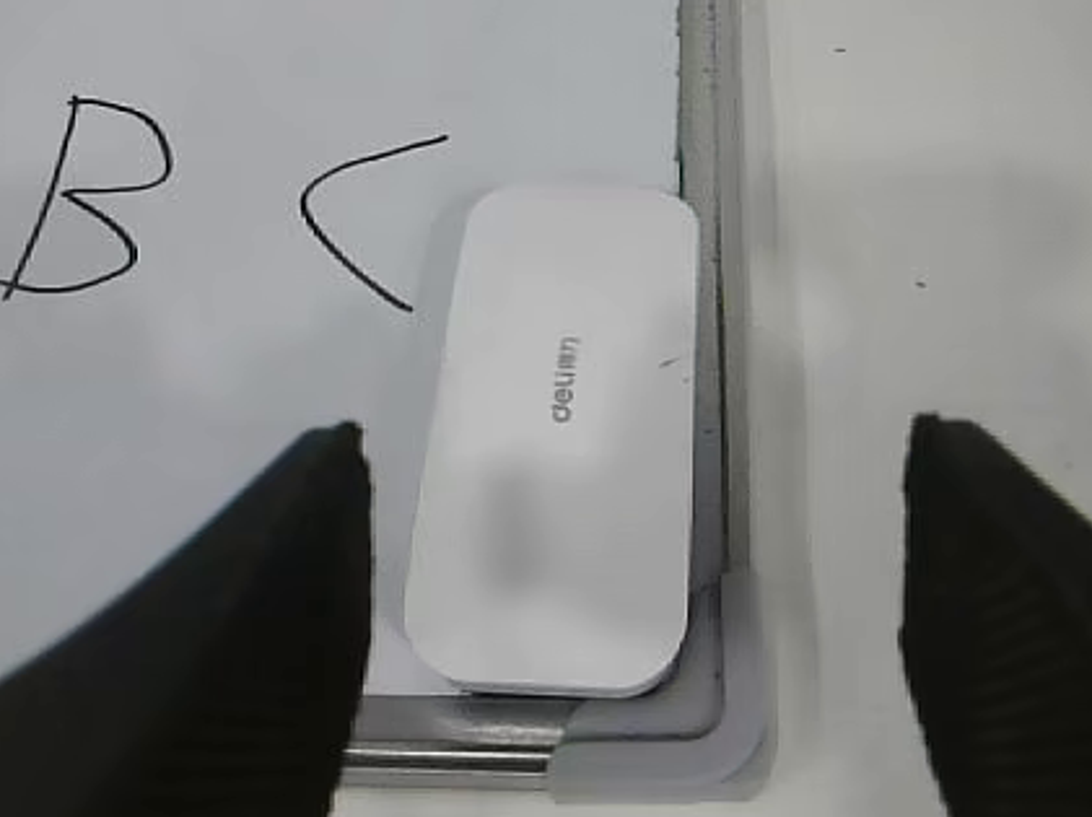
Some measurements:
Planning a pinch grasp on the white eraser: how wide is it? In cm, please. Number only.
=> 6.2
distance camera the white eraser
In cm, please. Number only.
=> 29.4
